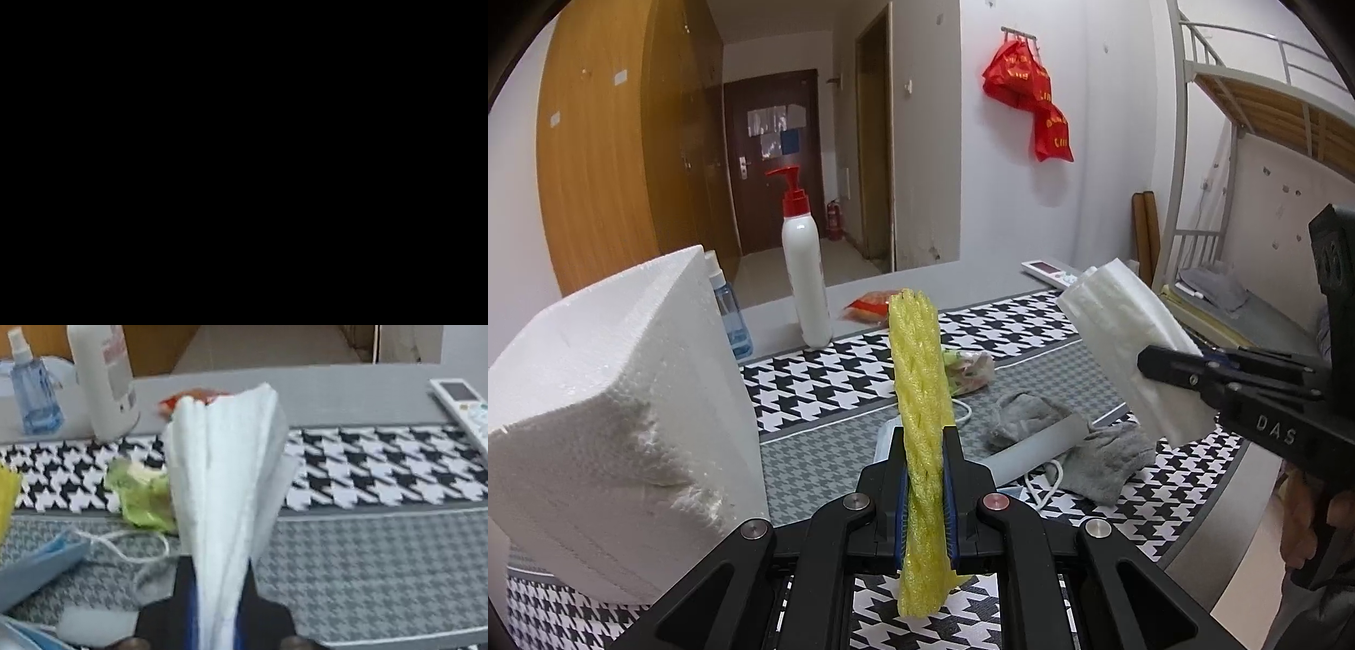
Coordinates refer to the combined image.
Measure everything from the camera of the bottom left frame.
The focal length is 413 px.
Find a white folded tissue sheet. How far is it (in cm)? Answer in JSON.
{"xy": [225, 489], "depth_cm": 11.5}
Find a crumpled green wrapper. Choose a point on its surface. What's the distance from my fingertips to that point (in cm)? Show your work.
Where the fingertips would meet: at (215, 576), depth ~ 12.9 cm
Crumpled green wrapper: at (145, 496), depth ~ 28.4 cm
Forward = object depth - fingertip depth = 28.4 - 12.9 = 15.5 cm
Right of the fingertips ~ -4.8 cm
Down from the fingertips ~ -1.3 cm
Distance = sqrt(forward**2 + right**2 + down**2) = sqrt(15.5**2 + (-4.8)**2 + (-1.3)**2) = 16.3 cm
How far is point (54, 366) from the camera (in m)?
1.413
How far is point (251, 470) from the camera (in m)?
0.117
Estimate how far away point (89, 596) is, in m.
0.248
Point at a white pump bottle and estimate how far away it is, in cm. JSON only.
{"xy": [101, 368], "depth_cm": 37.6}
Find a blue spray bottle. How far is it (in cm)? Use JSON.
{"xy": [33, 394], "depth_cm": 43.5}
